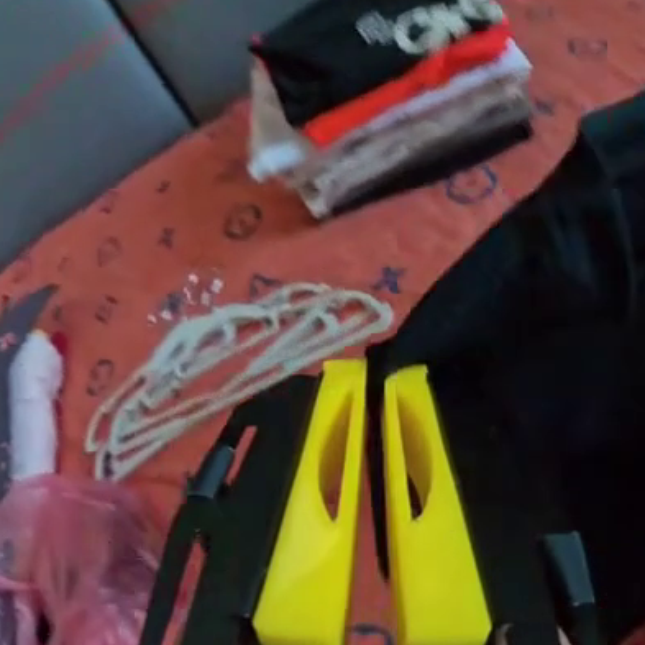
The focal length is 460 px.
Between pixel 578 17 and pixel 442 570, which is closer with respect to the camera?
pixel 442 570

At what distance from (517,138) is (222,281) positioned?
1.509 feet

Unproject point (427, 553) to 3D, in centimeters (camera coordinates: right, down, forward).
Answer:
(1.7, 3.8, 6.9)

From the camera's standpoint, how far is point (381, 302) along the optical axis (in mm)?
532

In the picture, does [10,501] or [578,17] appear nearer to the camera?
[10,501]

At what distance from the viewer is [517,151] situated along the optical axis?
0.568m

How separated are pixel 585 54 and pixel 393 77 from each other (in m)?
0.383

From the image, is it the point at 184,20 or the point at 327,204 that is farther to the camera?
the point at 184,20

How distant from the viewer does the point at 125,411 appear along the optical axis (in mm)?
619

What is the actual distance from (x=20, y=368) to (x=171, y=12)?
27.75 inches

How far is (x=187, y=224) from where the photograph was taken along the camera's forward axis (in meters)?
0.775

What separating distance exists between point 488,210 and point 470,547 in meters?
0.534

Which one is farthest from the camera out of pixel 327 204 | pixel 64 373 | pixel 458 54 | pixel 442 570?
pixel 64 373

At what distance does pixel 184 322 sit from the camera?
0.644m

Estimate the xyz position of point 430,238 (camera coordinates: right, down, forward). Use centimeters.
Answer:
(13.2, -10.4, 55.4)

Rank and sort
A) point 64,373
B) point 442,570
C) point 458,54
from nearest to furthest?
point 442,570
point 458,54
point 64,373

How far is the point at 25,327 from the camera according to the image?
720 millimetres

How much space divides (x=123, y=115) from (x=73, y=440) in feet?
2.186

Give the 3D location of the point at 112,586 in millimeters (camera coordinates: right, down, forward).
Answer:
(-217, 261, 393)

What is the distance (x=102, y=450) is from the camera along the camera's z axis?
603mm

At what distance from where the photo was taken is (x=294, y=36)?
0.543 meters

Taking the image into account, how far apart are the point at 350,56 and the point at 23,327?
0.672m

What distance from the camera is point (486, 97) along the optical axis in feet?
1.742
